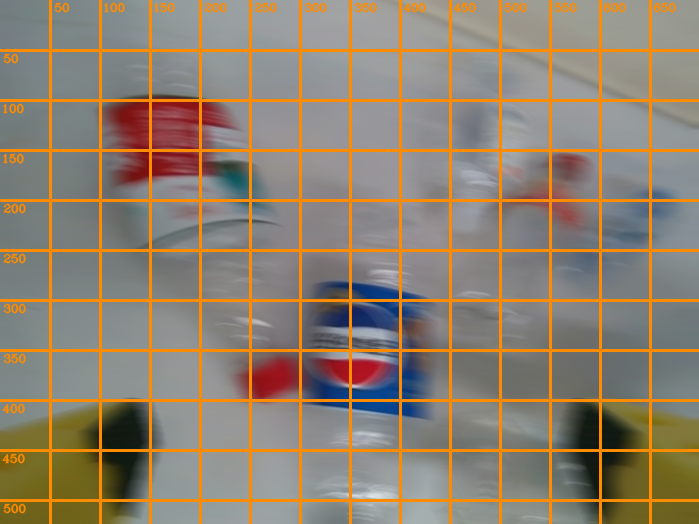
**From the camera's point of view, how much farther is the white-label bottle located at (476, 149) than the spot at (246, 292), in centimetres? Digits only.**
10.9

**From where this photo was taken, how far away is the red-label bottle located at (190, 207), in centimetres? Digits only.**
23.9

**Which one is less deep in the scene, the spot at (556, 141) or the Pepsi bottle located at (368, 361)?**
Pepsi bottle located at (368, 361)

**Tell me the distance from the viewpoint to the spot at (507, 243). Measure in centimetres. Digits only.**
33.7

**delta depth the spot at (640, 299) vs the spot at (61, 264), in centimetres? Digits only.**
19.8

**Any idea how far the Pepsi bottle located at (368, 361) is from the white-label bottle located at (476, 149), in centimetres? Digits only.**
21.9

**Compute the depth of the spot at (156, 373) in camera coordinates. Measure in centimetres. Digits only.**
24.9

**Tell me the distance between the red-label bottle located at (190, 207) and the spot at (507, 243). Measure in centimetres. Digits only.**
23.5

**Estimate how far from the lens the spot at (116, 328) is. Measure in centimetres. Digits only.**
24.9

